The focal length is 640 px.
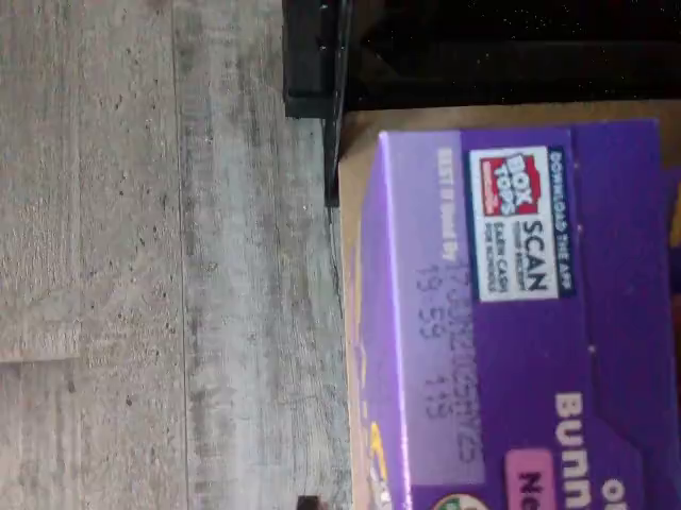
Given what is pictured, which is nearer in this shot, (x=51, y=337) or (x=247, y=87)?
(x=51, y=337)

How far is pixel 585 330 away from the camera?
0.101m

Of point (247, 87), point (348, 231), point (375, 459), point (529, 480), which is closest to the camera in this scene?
point (529, 480)

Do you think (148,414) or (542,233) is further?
(148,414)

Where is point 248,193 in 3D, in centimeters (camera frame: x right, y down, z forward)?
(-6.0, -4.3, 37.8)

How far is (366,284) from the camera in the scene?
0.146 meters

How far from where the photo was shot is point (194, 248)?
1.221 ft

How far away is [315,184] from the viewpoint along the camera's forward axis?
38.2 cm

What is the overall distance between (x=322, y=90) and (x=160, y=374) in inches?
7.18

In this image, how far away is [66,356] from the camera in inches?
14.17

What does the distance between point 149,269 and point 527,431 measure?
306mm

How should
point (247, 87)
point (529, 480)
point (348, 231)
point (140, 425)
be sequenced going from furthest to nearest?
point (247, 87)
point (140, 425)
point (348, 231)
point (529, 480)

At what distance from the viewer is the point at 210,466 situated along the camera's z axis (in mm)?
359

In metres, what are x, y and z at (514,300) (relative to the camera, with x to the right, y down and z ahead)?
(0.026, 0.005, 0.101)

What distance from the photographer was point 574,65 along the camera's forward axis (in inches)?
10.71

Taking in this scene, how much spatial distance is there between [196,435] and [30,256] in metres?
0.138

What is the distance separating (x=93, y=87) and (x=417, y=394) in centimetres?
34.5

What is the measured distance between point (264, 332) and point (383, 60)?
0.573 feet

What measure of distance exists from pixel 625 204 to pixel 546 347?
1.05 inches

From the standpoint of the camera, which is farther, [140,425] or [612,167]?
[140,425]

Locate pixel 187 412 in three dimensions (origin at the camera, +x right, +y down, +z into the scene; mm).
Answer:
(-91, 82, 361)

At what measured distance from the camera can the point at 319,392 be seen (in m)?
0.368

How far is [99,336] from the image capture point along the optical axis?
36.2 cm
